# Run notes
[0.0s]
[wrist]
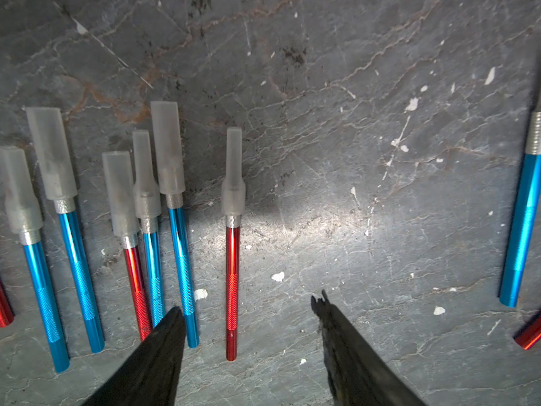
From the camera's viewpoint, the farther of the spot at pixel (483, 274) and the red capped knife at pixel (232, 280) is the spot at pixel (483, 274).
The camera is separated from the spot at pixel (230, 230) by 12.2 centimeters.
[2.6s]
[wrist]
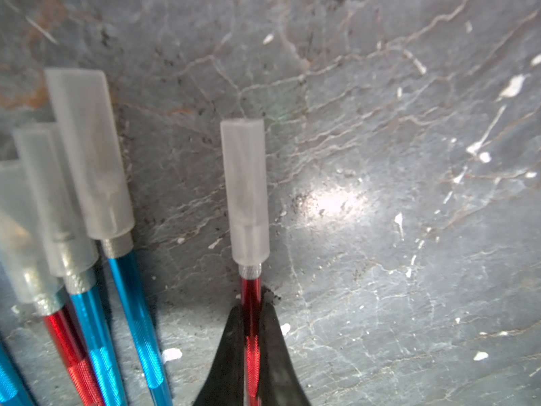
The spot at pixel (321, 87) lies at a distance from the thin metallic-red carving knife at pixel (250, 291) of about 6.9 centimeters.
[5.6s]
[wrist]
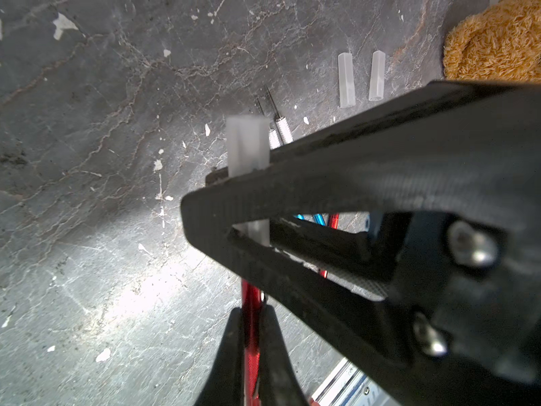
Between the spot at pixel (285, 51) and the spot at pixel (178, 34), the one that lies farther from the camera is the spot at pixel (285, 51).
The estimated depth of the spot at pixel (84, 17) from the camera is 9.8 centimeters.
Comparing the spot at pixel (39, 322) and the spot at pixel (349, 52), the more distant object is the spot at pixel (349, 52).
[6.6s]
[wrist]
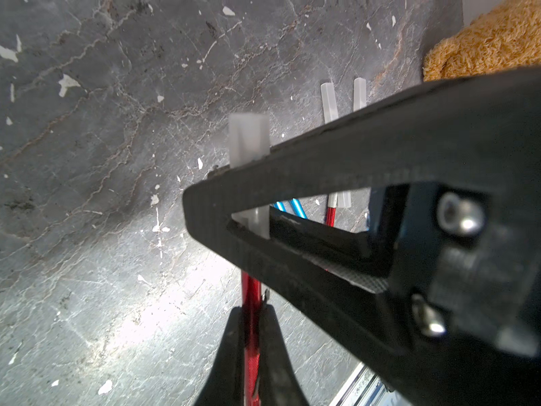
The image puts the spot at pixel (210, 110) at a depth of 15.2 centimeters.
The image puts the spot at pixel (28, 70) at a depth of 10.0 centimeters.
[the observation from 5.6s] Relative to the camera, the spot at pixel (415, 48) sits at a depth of 25.2 centimeters.
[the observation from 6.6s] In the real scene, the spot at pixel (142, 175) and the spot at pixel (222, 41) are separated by 10.1 centimeters, point to point.
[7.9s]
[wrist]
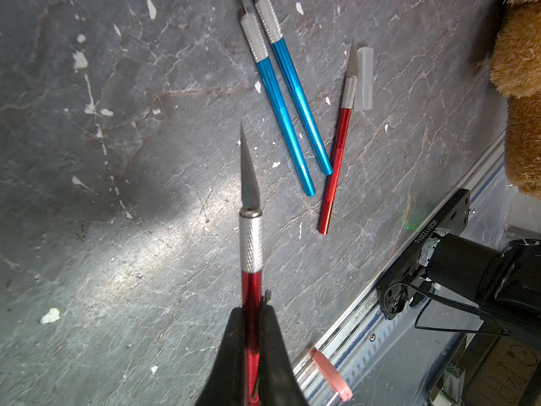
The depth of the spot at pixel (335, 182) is 18.2 centimeters.
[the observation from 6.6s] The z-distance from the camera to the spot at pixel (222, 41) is 15.1 centimeters.
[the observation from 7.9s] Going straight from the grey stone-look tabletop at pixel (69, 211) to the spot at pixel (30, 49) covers 6.1 centimeters.
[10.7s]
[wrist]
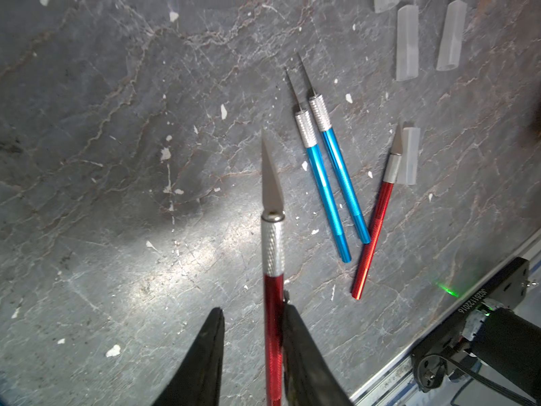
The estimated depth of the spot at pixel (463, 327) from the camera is 28.5 centimeters.
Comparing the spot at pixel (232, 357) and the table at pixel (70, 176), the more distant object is the spot at pixel (232, 357).
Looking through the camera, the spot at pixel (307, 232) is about 16.5 centimeters away.
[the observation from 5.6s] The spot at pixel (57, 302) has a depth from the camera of 11.4 centimeters.
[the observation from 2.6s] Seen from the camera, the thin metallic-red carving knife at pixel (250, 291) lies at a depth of 8.7 centimeters.
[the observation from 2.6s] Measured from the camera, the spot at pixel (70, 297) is 7.6 centimeters away.
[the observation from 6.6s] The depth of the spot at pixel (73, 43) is 10.8 centimeters.
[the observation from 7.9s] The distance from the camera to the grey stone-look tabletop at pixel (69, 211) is 9.7 centimeters.
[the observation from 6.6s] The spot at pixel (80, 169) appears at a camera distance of 11.6 centimeters.
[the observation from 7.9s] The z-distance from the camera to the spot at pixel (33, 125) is 8.2 centimeters.
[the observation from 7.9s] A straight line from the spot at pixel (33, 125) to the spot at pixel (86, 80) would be 2.6 centimeters long.
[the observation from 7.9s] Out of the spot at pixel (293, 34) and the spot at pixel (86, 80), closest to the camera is the spot at pixel (86, 80).
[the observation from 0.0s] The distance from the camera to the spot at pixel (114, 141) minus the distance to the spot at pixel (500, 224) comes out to -3.7 centimeters.
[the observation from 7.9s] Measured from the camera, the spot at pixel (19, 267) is 9.2 centimeters away.
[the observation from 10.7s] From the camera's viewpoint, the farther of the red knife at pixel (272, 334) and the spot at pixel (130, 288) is the spot at pixel (130, 288).
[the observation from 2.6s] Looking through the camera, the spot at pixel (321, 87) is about 6.3 centimeters away.
